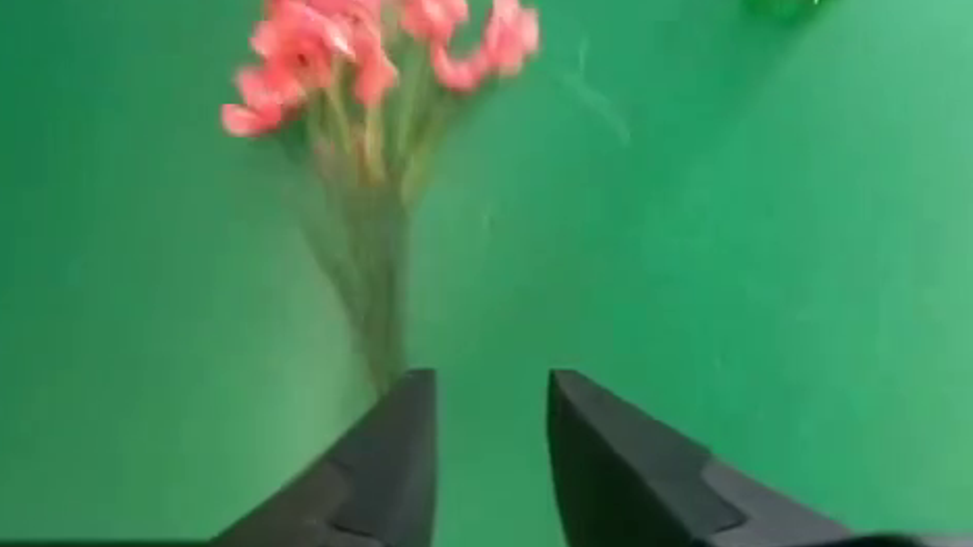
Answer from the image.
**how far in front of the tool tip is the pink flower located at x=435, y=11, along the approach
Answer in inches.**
11.2

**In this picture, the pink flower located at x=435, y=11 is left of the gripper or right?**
left

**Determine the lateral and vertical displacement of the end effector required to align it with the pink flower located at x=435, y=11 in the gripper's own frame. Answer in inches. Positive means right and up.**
-0.6, 2.7

